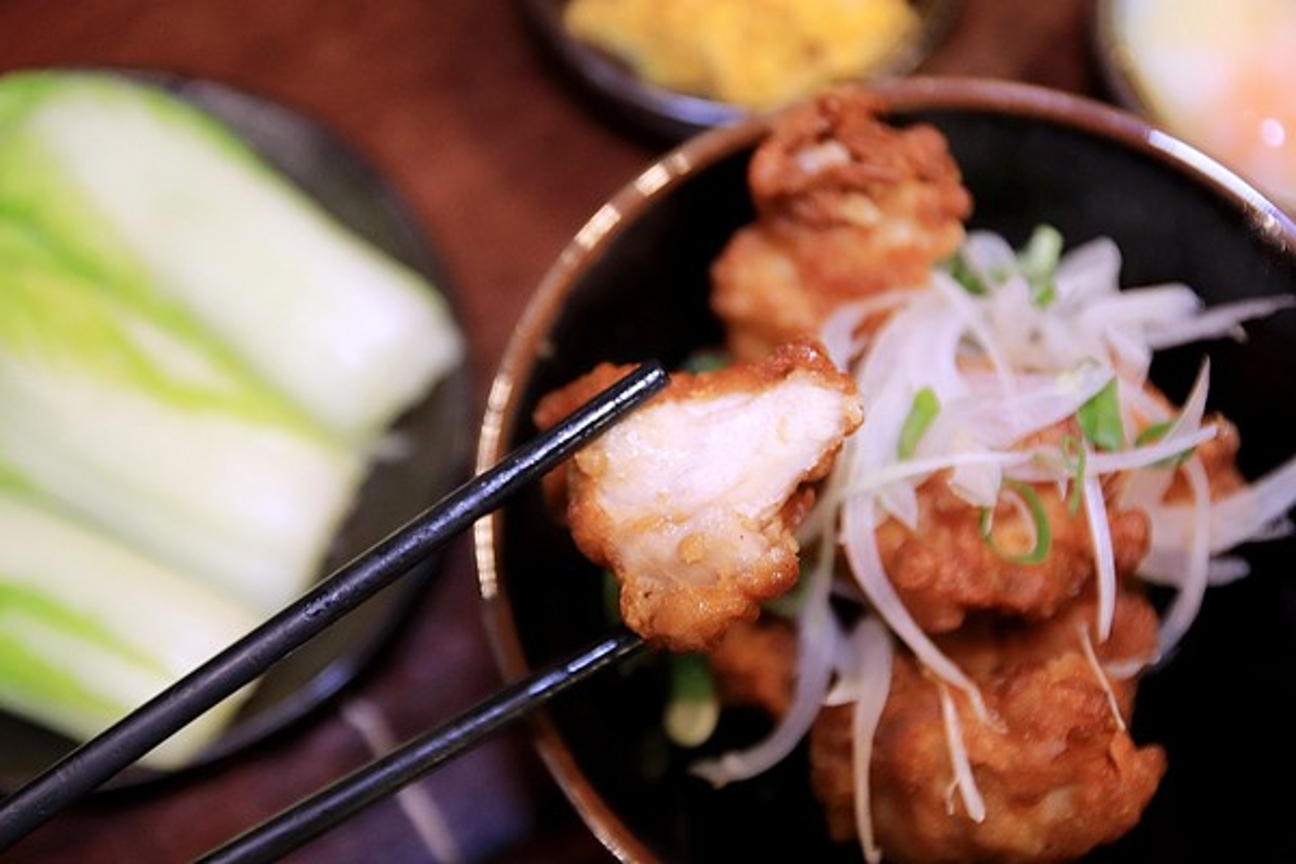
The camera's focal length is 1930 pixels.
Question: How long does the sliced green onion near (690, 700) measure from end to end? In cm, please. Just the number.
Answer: 1.6

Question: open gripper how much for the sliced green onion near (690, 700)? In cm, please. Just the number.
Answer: 0.9

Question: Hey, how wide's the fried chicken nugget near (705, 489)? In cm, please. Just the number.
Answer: 4.1

